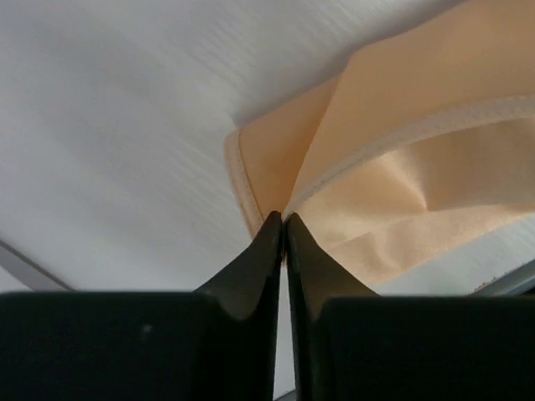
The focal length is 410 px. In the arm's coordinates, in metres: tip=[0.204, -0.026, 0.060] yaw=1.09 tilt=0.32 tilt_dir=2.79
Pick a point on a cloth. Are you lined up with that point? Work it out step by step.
Cloth: pixel (471, 121)
Where the gripper would land: (285, 178)
Offset right in the picture ≈ 0.057 m
Offset up in the picture ≈ 0.041 m
Picture right, in the arm's axes = (cos(yaw), sin(yaw)) = (cos(1.09), sin(1.09)) = (0.462, 0.887)
Picture up, in the arm's axes = (-sin(yaw), cos(yaw)) = (-0.887, 0.462)
Move = offset right × picture right + offset up × picture up = 0.057 × (0.462, 0.887) + 0.041 × (-0.887, 0.462) = (-0.010, 0.070) m
Target = tip + move = (0.204, -0.026) + (-0.010, 0.070) = (0.194, 0.044) m
Distance to move = √((-0.010)² + 0.070²) = 0.071 m
Lined up (within 0.02 m)? 0.071 ≥ 0.02, so no
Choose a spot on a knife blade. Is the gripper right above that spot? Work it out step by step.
Knife blade: pixel (7, 257)
Where the gripper would land: (285, 178)
Offset right in the picture ≈ -0.159 m
Offset up in the picture ≈ -0.072 m
Picture right, in the arm's axes = (cos(yaw), sin(yaw)) = (cos(1.09), sin(1.09)) = (0.462, 0.887)
Picture up, in the arm's axes = (-sin(yaw), cos(yaw)) = (-0.887, 0.462)
Move = offset right × picture right + offset up × picture up = -0.159 × (0.462, 0.887) + (-0.072) × (-0.887, 0.462) = (-0.010, -0.174) m
Target = tip + move = (0.204, -0.026) + (-0.010, -0.174) = (0.194, -0.200) m
Distance to move = √((-0.010)² + (-0.174)²) = 0.174 m
Lined up (within 0.02 m)? 0.174 ≥ 0.02, so no
